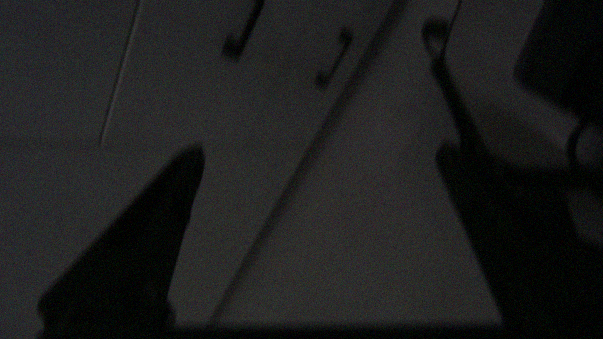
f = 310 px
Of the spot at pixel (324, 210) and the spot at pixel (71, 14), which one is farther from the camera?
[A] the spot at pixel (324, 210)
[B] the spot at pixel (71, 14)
A
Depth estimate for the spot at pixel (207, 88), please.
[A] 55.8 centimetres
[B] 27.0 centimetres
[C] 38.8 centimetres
C
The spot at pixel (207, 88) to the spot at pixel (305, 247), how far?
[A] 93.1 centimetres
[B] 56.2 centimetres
B
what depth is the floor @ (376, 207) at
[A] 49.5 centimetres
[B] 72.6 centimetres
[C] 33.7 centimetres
B
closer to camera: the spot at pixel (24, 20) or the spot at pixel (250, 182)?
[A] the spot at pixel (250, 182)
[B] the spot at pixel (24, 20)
B
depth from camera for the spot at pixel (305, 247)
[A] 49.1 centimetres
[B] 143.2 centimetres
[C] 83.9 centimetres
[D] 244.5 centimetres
C
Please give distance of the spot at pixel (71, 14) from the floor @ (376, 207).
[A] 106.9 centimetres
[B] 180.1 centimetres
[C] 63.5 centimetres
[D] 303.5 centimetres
C
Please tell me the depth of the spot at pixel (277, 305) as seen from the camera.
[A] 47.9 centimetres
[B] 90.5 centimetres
B
